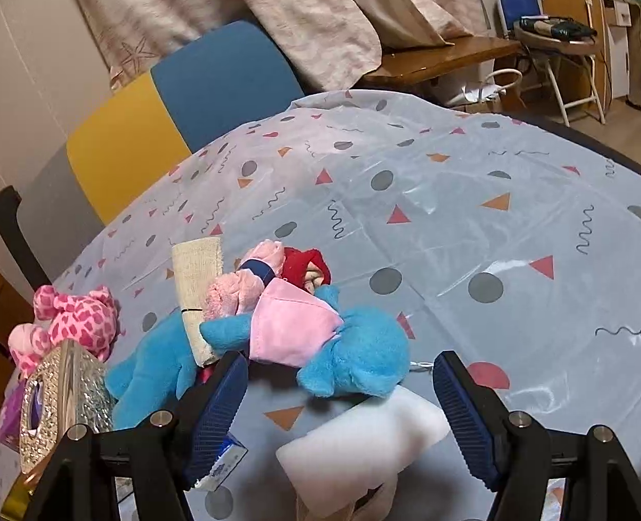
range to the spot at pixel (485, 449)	62 mm
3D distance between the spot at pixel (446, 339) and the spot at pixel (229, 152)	503 mm
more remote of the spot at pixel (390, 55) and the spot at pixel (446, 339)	the spot at pixel (390, 55)
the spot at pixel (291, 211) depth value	420 mm
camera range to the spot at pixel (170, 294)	410 mm
